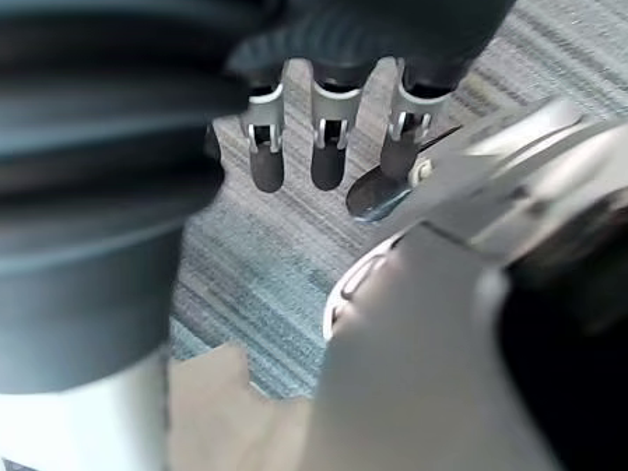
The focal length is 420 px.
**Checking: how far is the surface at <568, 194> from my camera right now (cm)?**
I'd estimate 15.2 cm.

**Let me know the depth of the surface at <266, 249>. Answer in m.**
It's 0.655 m away.

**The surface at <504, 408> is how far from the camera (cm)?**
The surface at <504, 408> sits about 10.4 cm away.

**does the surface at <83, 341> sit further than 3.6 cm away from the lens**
Yes.

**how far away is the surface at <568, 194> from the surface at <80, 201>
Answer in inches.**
About 6.0 in apart.

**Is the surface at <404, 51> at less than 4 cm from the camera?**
No.

